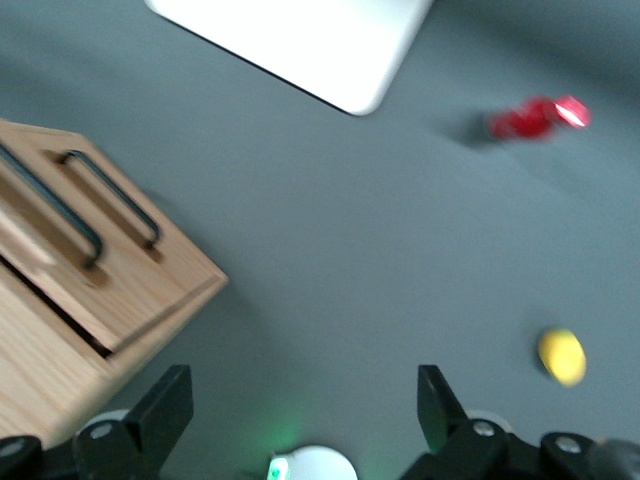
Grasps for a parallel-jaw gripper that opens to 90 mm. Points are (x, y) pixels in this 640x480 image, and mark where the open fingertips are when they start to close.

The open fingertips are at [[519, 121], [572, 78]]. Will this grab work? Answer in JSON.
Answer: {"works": false, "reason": "misses"}

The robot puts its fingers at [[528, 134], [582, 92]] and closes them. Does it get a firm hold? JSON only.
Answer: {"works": true}

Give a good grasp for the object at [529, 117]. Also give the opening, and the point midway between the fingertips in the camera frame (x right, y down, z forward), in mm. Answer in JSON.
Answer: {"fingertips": [[548, 92], [566, 141]], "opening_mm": 59, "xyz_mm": [266, -141, 435]}

